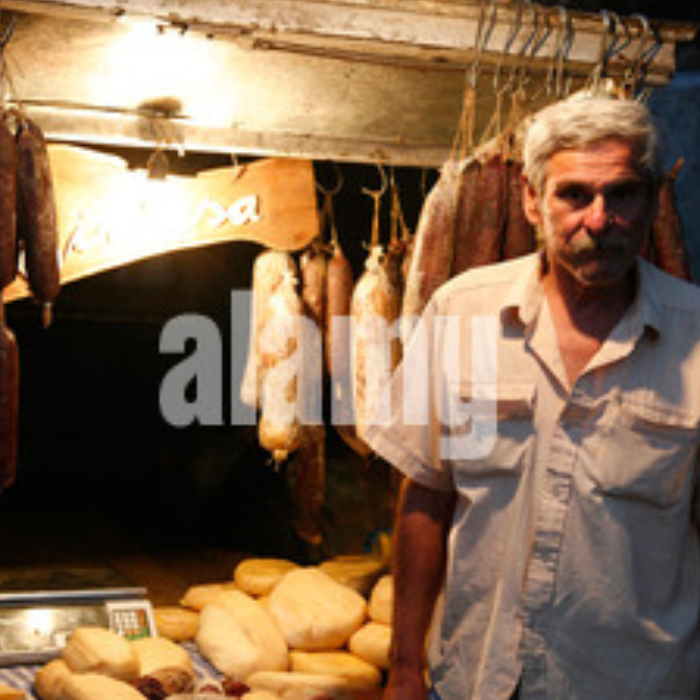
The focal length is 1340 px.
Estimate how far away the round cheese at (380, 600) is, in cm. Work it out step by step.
Endpoints: (386, 574), (384, 625)
Real size ~ 17.9 cm
Size in pixels = sqrt((386 - 384)**2 + (625 - 574)**2) = 51 px
Distance from the camera = focal length * real size / size in pixels = 1340 * 17.9 / 51 = 470.3 cm
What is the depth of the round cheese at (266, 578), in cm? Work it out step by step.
Endpoints: (237, 565), (297, 565)
Real size ~ 22.1 cm
Size in pixels = 297 - 237 = 60 px
Distance from the camera = focal length * real size / size in pixels = 1340 * 22.1 / 60 = 493.6 cm
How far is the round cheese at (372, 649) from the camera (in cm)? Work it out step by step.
Endpoints: (371, 620), (371, 665)
Real size ~ 14.9 cm
Size in pixels = 665 - 620 = 45 px
Distance from the camera = focal length * real size / size in pixels = 1340 * 14.9 / 45 = 443.7 cm
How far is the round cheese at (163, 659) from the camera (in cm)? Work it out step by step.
Endpoints: (136, 657), (190, 656)
Real size ~ 16.9 cm
Size in pixels = sqrt((190 - 136)**2 + (657 - 656)**2) = 54 px
Distance from the camera = focal length * real size / size in pixels = 1340 * 16.9 / 54 = 419.4 cm
